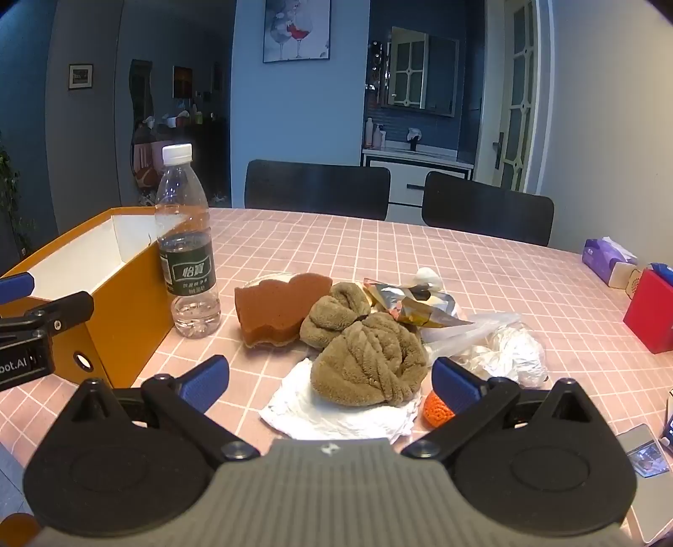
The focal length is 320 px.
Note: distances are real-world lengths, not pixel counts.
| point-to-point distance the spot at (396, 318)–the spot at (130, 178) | 2.86m |
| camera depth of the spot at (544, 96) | 0.88m |
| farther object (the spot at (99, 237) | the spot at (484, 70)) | the spot at (484, 70) |
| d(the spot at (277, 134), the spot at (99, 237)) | 1.66m |
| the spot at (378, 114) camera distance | 2.16m |
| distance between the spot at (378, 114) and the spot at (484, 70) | 0.91m |
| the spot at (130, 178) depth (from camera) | 2.26m |
